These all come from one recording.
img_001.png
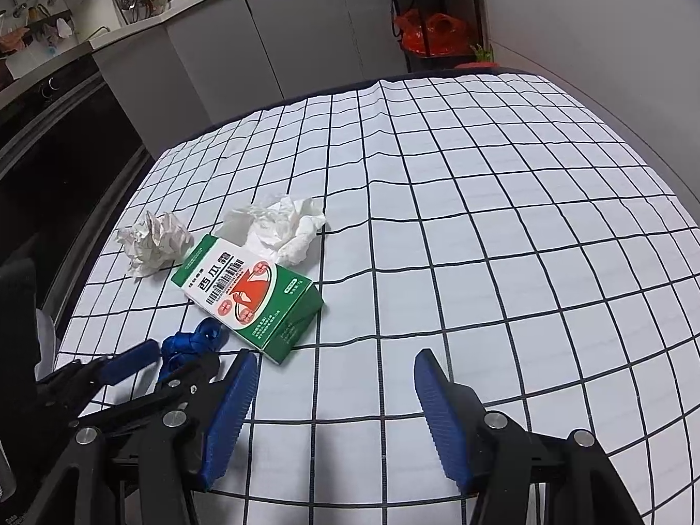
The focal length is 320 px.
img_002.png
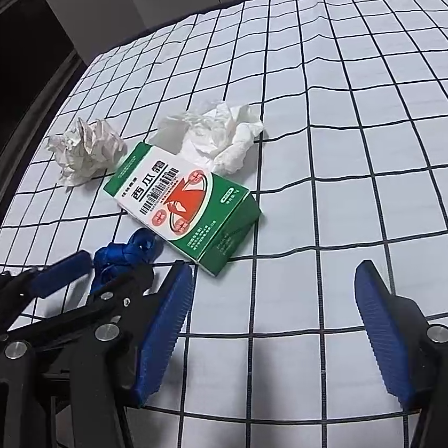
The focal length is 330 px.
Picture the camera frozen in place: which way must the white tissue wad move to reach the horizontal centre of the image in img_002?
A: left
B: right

B

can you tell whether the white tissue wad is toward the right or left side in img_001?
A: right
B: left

B

